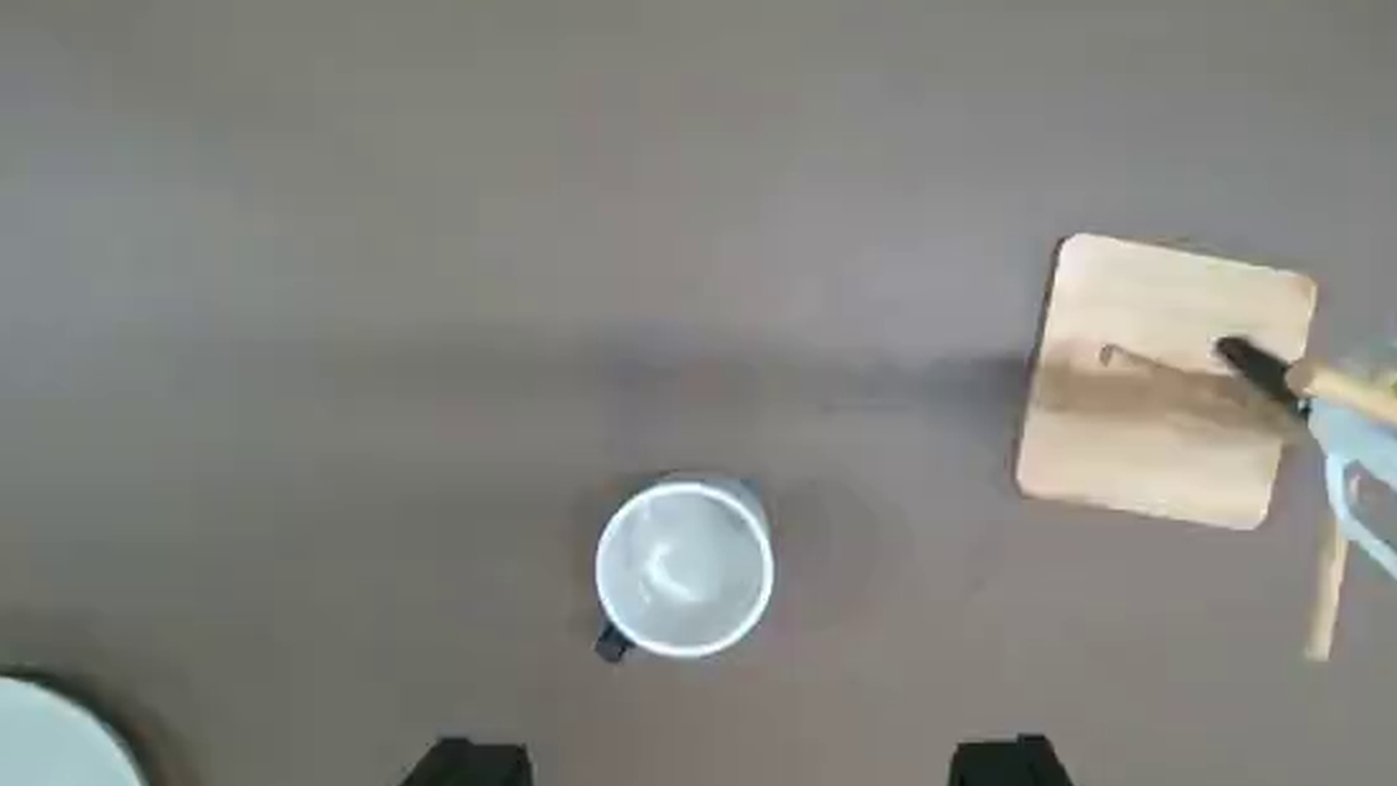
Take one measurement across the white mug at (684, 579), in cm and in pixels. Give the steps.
True span: about 10.0 cm
Opposite edges: (681, 475), (687, 657)
Apparent span = sqrt((687 - 681)^2 + (657 - 475)^2) = 182 px
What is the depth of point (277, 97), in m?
0.581
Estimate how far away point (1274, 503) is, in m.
0.617
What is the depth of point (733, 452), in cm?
61.1
